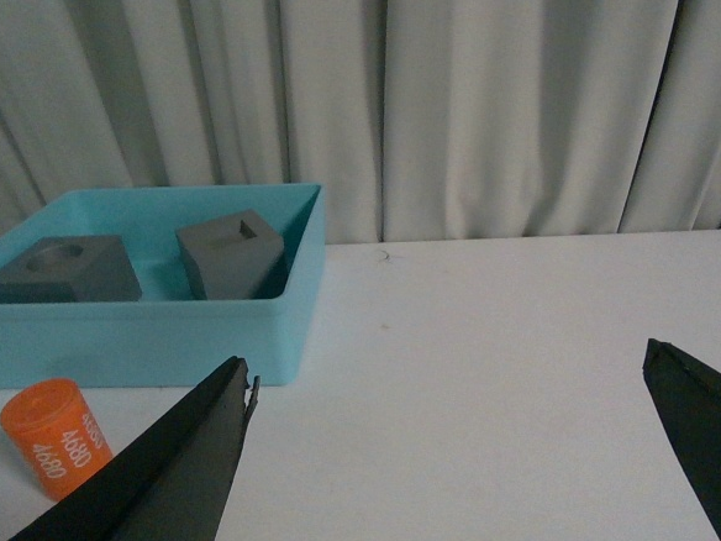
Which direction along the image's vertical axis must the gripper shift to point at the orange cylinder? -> Down
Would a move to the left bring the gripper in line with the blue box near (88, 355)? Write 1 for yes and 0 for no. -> 1
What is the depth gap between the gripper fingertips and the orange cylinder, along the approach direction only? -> Approx. 5.6 inches
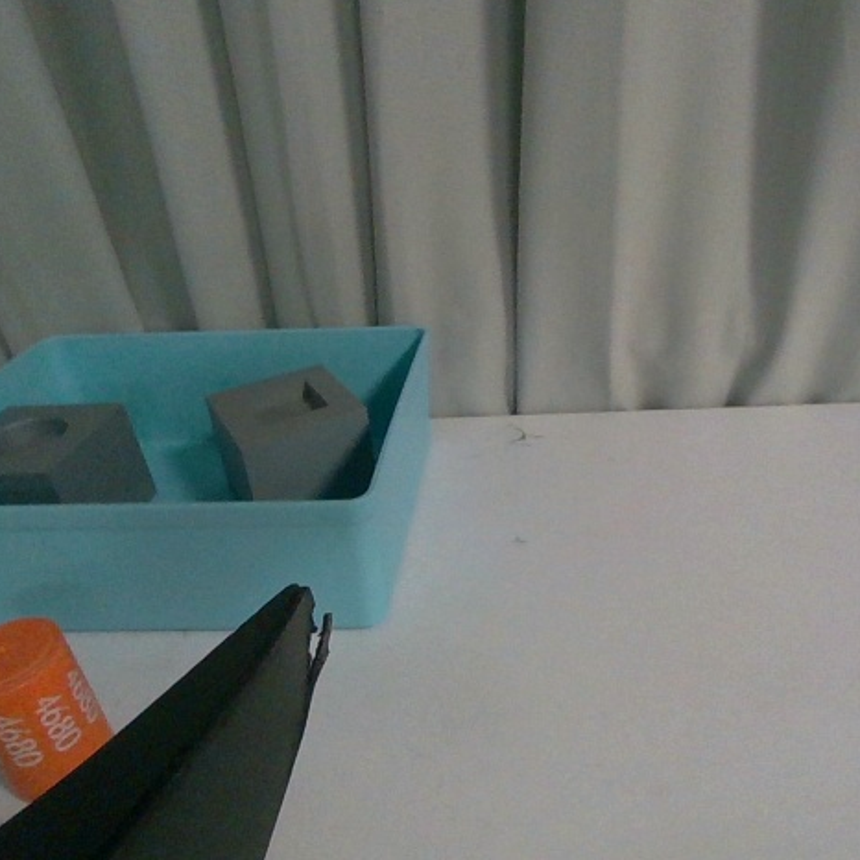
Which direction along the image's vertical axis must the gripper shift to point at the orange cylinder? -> Down
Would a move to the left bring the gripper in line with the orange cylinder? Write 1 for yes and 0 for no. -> 1
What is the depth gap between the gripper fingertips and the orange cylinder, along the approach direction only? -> Approx. 5.6 inches
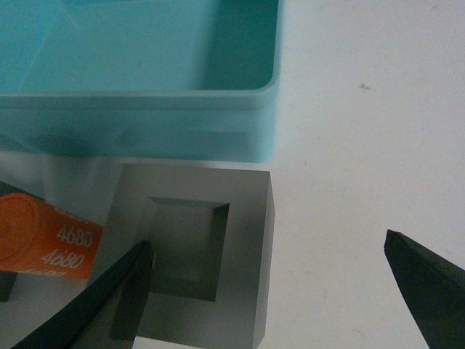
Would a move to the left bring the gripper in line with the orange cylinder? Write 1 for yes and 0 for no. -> 1
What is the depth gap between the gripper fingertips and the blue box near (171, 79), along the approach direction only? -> Approx. 9.2 inches
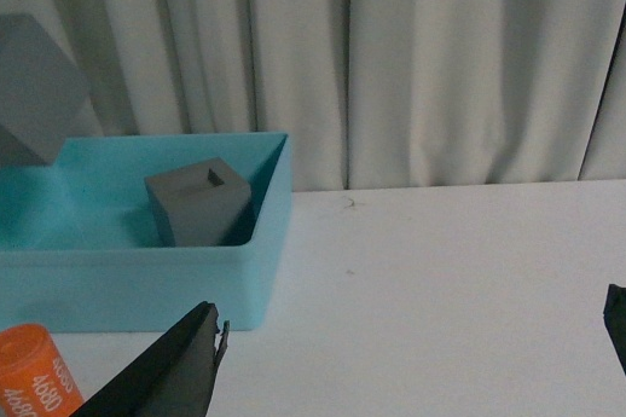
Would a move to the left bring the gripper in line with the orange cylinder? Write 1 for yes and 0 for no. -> 1
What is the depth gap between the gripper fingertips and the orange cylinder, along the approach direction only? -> Approx. 5.6 inches
